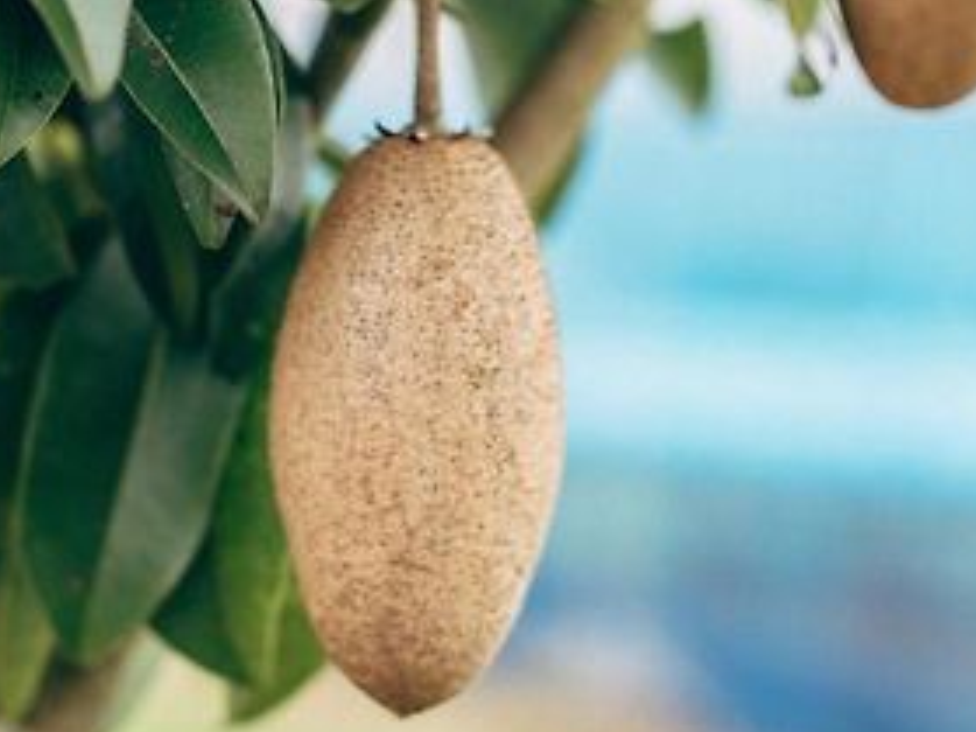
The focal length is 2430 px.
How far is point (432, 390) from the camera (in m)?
0.496
